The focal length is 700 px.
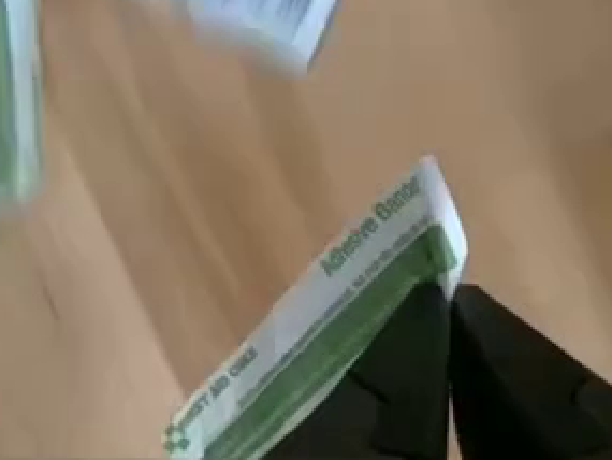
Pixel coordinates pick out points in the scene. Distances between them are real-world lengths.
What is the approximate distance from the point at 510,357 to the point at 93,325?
0.123 m

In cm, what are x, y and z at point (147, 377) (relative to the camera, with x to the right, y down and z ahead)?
(-3.8, 3.6, 17.6)

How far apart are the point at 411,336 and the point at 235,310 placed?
92mm

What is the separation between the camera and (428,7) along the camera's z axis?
0.512 ft

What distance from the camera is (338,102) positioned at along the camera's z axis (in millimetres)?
161

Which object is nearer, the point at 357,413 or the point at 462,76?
the point at 357,413

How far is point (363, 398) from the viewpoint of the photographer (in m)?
0.069

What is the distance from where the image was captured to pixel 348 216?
165mm

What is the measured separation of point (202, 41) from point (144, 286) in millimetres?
60

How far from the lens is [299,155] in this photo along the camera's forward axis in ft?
0.539

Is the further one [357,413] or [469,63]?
[469,63]

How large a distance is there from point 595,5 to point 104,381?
148mm

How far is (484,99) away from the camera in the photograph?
158 mm

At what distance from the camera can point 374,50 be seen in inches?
6.26

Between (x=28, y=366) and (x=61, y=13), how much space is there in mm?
84

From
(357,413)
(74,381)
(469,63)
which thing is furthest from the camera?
(74,381)

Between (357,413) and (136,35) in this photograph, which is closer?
(357,413)

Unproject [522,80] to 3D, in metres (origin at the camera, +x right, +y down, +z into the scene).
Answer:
(0.051, -0.035, 0.156)

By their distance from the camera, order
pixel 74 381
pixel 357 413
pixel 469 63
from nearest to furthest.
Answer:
pixel 357 413
pixel 469 63
pixel 74 381

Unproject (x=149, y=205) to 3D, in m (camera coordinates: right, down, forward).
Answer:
(-0.036, -0.006, 0.170)

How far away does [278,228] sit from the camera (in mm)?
167

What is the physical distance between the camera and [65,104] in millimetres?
168
